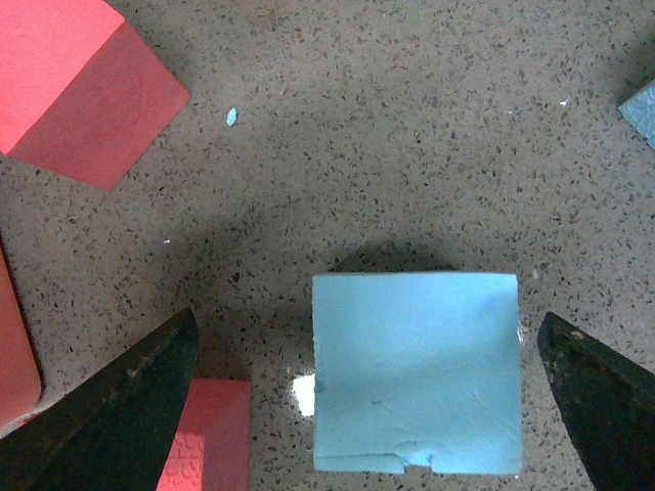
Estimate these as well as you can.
How far is the block at (415, 373) from where the picture was taken, in millimetres?
115
depth of the surface at (570, 275)
Give it in millimetres.
174
How far does the camera sit from the surface at (558, 347), in millimetres?
93
Determine whether the surface at (518, 264) is located at a distance greater than 400 millimetres from the camera. (Y/N)
N.
Tell me the distance from the viewpoint to the surface at (194, 270). Give it in millimetres.
182
which of the surface at (205, 63) and the surface at (27, 142) does the camera see from farther away
surface at (205, 63)
Estimate how far from the lens the surface at (324, 75) is. Give it in millimetres.
186
